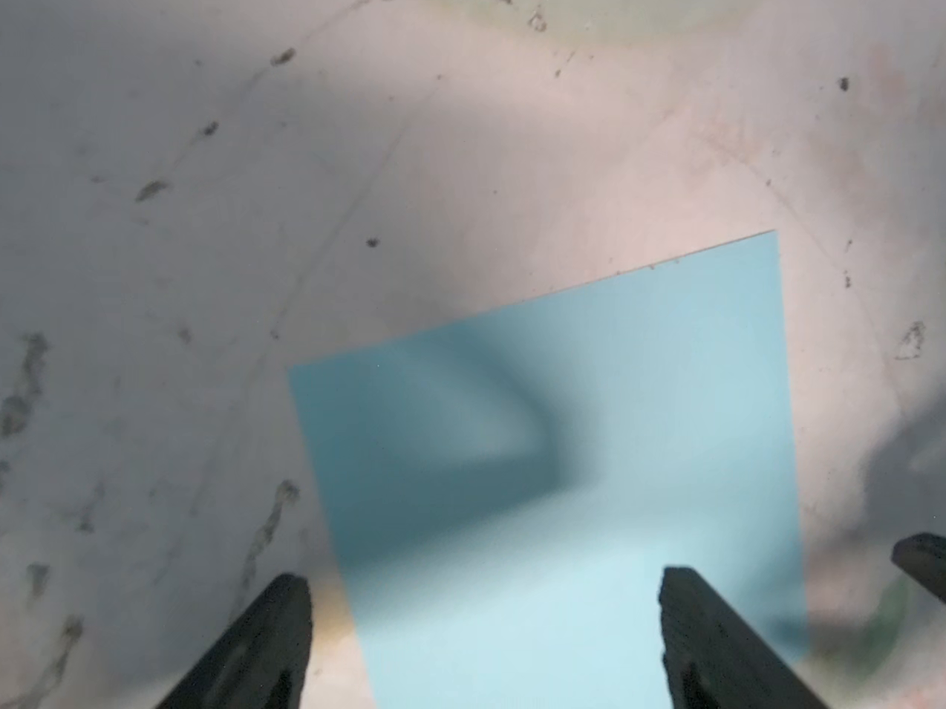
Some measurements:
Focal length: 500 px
- The paper at pixel (553, 447) is how far from the camera?
- Estimated at 11 cm.
- Find how much the paper at pixel (553, 447) is above or below the end effector axis, per the wrist camera.
- I'd say 1 cm up.
